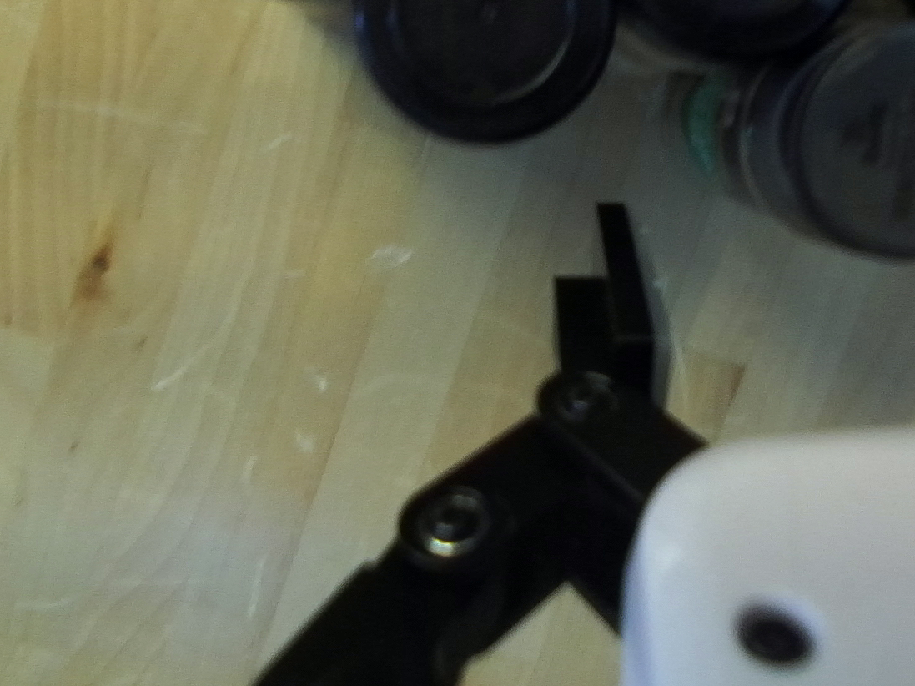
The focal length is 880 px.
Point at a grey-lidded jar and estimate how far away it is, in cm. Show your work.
Location: (914, 143)
Endpoints: (843, 245), (910, 20)
Span in pixels = √((910 − 843)² + (245 − 20)²) = 235 px
Physical span ≈ 3.9 cm
Distance = focal length × physical span ÷ span in pixels = 880 × 3.9 ÷ 235 = 14.6 cm
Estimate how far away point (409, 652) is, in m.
0.085
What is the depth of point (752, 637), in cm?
6.6
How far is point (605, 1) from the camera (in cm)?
14.9
